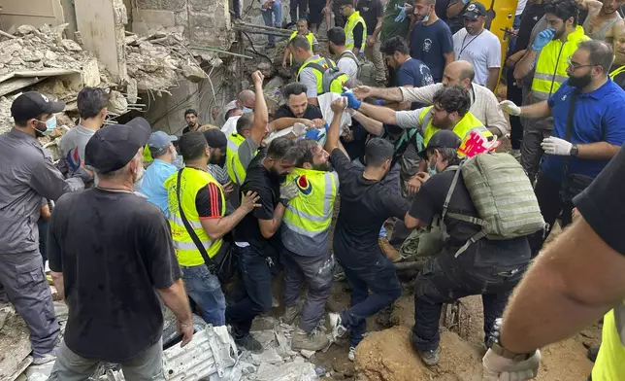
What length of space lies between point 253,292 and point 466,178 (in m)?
2.17

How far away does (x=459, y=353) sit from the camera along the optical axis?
434cm

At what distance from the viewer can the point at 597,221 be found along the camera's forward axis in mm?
1101

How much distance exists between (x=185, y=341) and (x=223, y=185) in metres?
1.99

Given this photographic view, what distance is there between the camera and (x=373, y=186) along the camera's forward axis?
13.7 ft

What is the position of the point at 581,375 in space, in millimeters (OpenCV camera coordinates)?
(2339, 1606, 4125)

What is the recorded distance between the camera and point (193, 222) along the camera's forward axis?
3861 mm

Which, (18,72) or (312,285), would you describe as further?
(18,72)

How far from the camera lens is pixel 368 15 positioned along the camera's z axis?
374 inches

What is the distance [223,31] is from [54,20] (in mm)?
3106

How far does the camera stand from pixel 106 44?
267 inches

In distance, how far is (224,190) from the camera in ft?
15.5

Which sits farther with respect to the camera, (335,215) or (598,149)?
(335,215)

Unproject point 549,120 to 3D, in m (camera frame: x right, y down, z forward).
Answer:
(2.75, -0.82, 5.51)

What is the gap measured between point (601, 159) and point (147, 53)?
22.3 feet

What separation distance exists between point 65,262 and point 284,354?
251cm

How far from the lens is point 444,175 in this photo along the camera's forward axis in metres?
3.67

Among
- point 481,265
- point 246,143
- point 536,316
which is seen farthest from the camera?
point 246,143

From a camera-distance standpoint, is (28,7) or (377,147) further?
(28,7)

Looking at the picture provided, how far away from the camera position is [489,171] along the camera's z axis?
3463mm

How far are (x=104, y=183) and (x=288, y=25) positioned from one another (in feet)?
27.7

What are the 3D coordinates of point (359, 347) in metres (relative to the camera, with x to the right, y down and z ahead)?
(0.42, 1.38, 4.20)

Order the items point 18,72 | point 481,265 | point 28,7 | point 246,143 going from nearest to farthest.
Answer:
point 481,265, point 246,143, point 18,72, point 28,7
